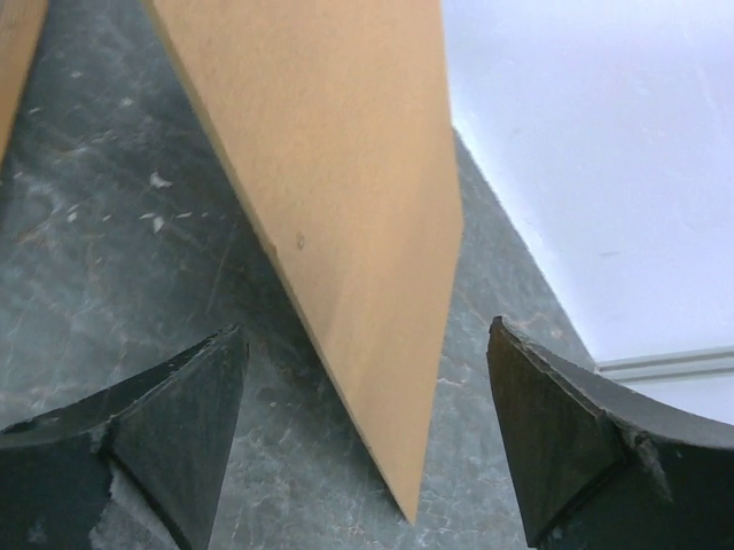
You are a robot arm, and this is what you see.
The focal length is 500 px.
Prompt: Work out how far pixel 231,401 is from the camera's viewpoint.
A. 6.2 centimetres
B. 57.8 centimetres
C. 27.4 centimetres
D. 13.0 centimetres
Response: D.

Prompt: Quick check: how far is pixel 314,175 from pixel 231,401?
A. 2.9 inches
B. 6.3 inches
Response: A.

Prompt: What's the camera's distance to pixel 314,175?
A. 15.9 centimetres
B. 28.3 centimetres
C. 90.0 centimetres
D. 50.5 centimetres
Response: A.

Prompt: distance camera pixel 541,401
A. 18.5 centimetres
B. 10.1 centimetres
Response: B.

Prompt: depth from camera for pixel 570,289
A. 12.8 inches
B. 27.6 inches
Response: B.

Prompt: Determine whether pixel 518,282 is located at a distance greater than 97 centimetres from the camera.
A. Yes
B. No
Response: B.

